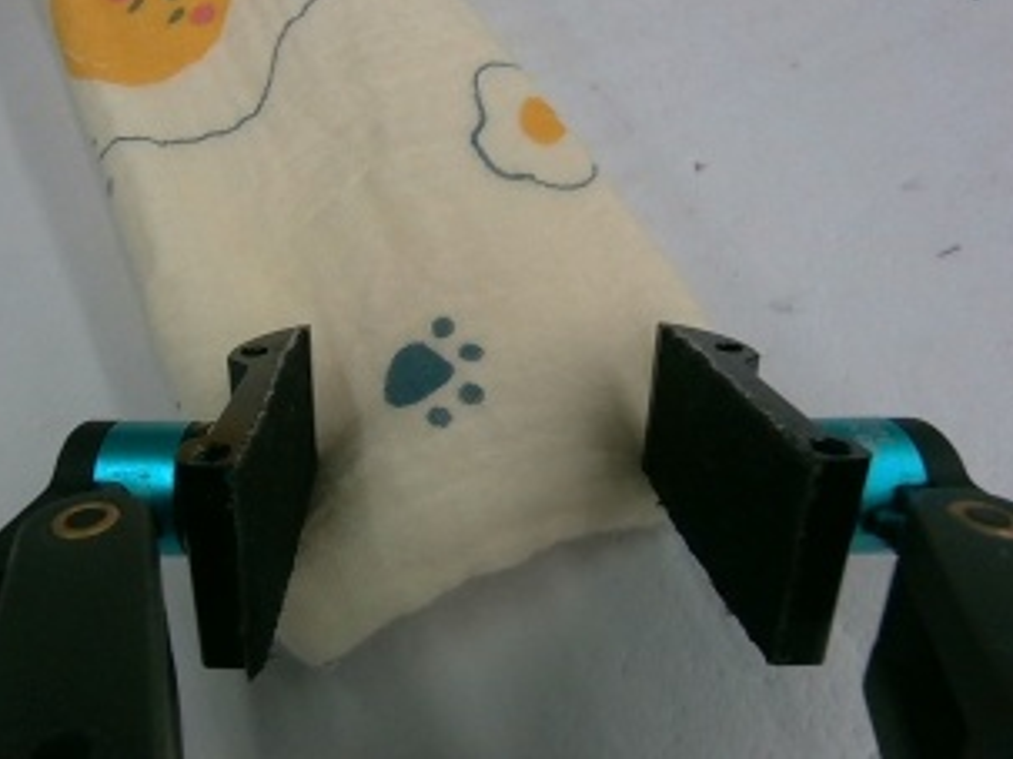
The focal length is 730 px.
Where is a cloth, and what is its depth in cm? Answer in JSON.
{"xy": [362, 195], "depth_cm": 12.0}
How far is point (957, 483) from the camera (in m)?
0.073
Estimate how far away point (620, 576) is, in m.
0.102
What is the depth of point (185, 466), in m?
0.066
